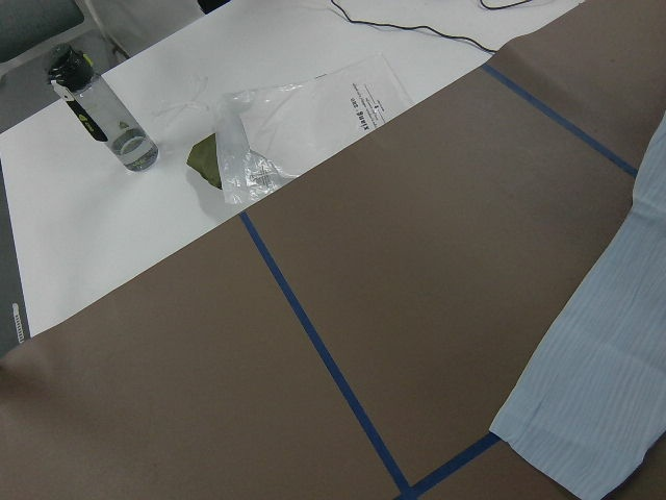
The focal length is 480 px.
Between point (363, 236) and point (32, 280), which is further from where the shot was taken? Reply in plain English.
That would be point (32, 280).
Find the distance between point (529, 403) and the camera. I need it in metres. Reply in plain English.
The depth is 0.448 metres.
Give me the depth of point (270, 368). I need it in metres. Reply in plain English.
Point (270, 368) sits about 0.530 metres away.
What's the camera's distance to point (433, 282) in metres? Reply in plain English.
Maybe 0.534 metres.
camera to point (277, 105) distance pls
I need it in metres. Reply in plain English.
That's 0.886 metres.
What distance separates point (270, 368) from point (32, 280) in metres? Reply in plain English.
roughly 0.544 metres
